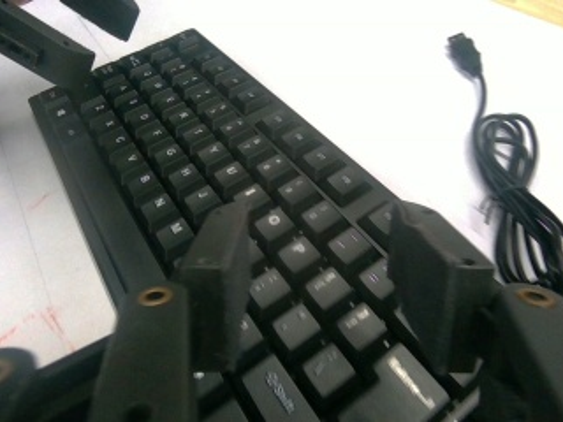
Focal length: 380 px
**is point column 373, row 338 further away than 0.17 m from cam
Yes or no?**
no

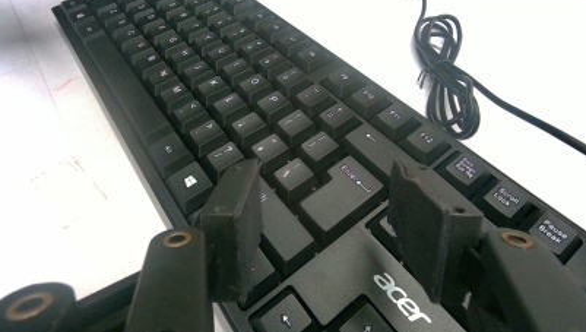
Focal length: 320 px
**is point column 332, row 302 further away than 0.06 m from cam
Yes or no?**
yes

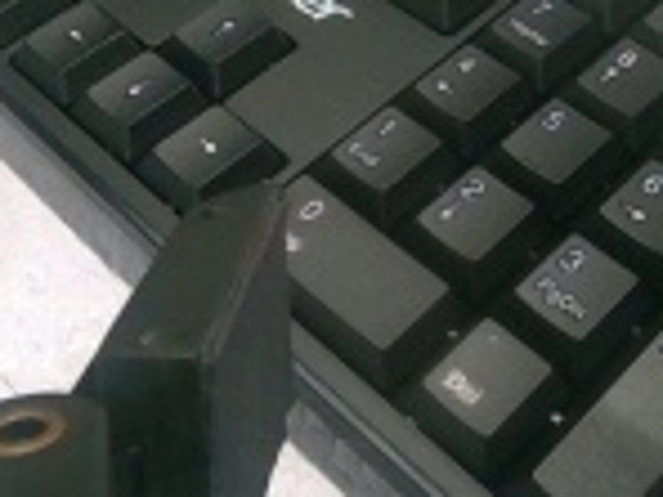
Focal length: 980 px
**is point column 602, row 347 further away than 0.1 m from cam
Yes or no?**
yes

